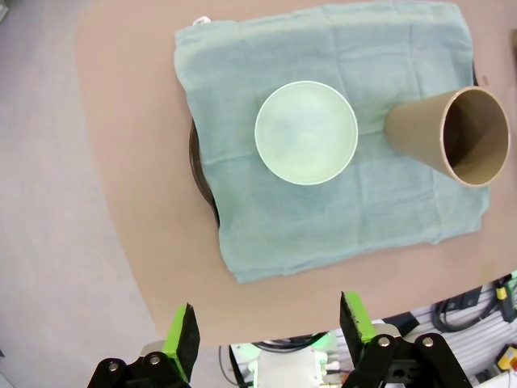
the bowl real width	12.0 centimeters
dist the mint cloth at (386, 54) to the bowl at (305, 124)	15.2 centimeters
